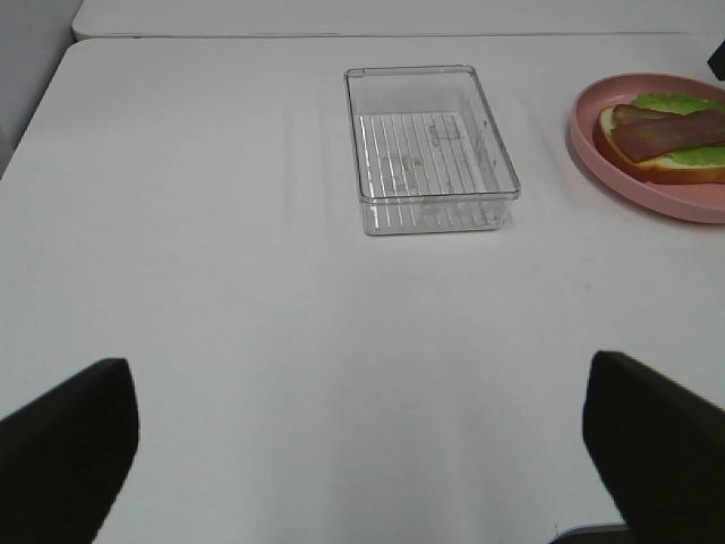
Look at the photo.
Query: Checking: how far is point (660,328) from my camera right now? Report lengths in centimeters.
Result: Approximately 42.9cm
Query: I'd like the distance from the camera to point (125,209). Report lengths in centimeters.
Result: Approximately 49.7cm
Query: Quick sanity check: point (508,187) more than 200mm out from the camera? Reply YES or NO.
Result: YES
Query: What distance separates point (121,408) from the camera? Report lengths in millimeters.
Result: Approximately 113mm
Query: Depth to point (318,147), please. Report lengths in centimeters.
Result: Approximately 56.0cm
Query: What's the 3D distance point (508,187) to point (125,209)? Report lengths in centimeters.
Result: Approximately 33.6cm
